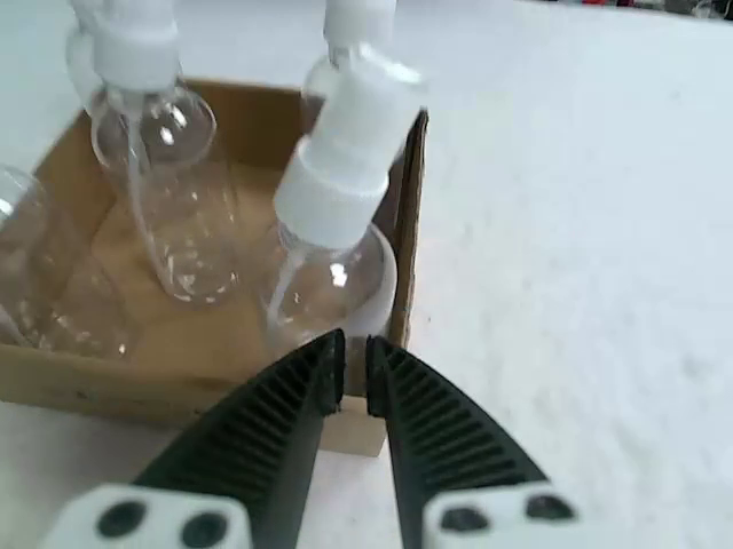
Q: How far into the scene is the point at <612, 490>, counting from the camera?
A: 20.7 centimetres
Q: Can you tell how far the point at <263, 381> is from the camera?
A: 11.1 centimetres
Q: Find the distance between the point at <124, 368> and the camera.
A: 17.2 centimetres
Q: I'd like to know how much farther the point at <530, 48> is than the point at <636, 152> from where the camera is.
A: 6.9 centimetres
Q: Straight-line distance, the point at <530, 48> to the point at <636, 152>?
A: 12.8 centimetres
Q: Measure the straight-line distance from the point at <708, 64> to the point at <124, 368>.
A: 45.9 centimetres
